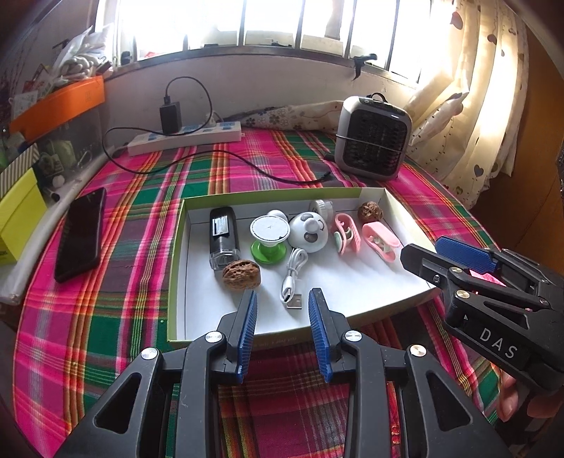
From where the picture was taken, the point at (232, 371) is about 6.5 centimeters away.
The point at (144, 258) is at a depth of 18.7 centimeters.
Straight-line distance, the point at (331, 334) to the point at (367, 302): 11.2 centimeters.
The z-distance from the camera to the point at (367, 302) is 17.5 centimeters.
